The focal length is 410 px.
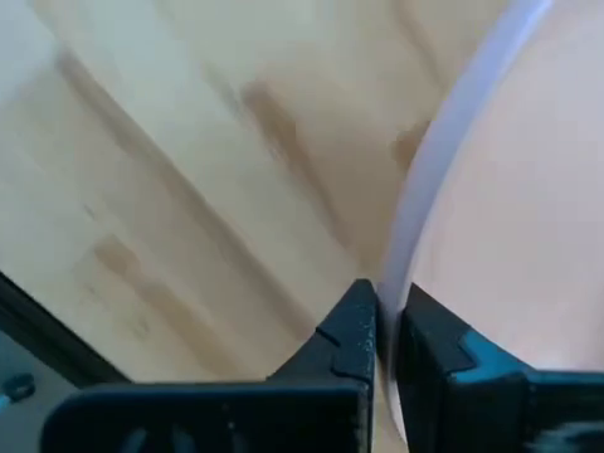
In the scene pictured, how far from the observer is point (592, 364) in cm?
14.9

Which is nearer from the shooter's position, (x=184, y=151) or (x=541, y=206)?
(x=541, y=206)

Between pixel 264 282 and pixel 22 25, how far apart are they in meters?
0.153

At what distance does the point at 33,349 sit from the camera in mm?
215

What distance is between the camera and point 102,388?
37 millimetres

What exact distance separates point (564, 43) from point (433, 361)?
0.269 ft

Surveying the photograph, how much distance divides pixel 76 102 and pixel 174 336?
12.2 centimetres

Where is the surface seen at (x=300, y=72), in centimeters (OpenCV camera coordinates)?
(0.0, -7.2, 19.2)

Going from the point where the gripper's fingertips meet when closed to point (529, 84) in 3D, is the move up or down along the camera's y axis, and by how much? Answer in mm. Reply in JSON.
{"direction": "up", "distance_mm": 53}

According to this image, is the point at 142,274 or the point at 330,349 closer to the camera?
the point at 330,349

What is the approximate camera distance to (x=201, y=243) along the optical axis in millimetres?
210

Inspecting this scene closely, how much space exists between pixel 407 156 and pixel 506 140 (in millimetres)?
110

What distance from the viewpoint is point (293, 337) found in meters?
0.230

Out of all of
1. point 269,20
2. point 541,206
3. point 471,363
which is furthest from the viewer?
point 269,20

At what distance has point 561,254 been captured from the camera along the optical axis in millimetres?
131

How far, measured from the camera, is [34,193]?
197mm

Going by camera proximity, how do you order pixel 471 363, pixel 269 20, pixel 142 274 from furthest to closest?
pixel 142 274
pixel 269 20
pixel 471 363

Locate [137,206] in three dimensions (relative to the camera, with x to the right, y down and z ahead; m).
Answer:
(-0.077, -0.009, 0.203)

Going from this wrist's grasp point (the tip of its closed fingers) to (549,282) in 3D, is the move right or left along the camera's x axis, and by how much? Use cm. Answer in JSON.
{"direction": "right", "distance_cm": 6.4}

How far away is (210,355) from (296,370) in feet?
0.594

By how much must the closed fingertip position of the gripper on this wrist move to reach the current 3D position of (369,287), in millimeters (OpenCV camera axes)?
(-5, -4, -11)

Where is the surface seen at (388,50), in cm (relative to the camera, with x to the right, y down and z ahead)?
(4.2, -8.4, 19.2)

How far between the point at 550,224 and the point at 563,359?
5.8cm

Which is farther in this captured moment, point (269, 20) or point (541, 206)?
point (269, 20)

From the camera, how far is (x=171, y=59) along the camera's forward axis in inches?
7.33

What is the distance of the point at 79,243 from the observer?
205 millimetres

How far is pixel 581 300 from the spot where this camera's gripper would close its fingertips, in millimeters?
91
